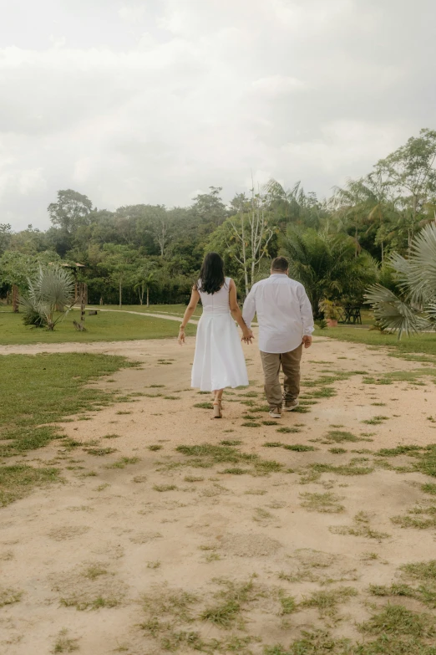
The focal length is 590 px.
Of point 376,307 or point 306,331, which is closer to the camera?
point 306,331

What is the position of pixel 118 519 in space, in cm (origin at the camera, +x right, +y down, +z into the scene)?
(-60, 115, 355)

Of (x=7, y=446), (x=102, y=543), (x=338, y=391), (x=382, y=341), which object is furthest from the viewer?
(x=382, y=341)

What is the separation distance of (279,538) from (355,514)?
61 centimetres

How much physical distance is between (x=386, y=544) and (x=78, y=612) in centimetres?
165

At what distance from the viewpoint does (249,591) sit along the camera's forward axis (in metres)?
2.70

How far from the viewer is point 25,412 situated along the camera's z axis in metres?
6.92

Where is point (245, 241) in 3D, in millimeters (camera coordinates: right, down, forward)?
(1967, -6049, 41531)

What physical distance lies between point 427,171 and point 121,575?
4201 cm

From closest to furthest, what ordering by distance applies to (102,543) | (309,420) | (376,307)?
1. (102,543)
2. (309,420)
3. (376,307)

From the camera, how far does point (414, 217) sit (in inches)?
1521

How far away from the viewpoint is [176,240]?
5416cm

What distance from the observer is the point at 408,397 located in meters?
7.81

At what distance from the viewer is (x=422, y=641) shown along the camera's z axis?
7.61 ft

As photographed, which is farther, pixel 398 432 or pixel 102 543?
pixel 398 432

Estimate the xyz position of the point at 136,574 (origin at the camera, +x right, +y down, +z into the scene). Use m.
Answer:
(-0.40, 1.20, 2.87)

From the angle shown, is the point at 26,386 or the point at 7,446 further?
the point at 26,386

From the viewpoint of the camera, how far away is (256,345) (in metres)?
15.3

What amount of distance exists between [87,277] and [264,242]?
14.8m

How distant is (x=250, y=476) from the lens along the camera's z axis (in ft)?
14.5

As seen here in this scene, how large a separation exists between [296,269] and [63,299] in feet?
39.9

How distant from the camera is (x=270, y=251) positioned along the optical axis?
44281 mm

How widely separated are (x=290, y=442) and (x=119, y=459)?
162 cm
